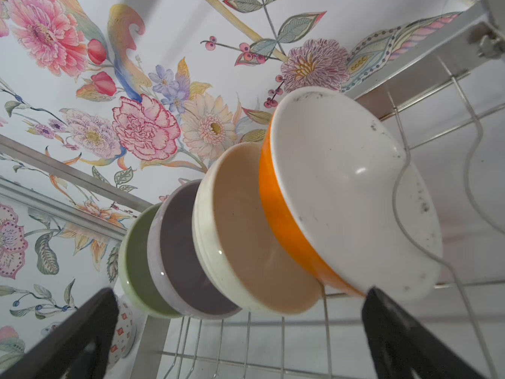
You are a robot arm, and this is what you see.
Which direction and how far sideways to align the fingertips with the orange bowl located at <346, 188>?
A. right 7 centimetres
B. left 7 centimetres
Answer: A.
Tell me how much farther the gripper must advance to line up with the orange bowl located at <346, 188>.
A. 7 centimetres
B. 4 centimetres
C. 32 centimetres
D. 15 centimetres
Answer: A.
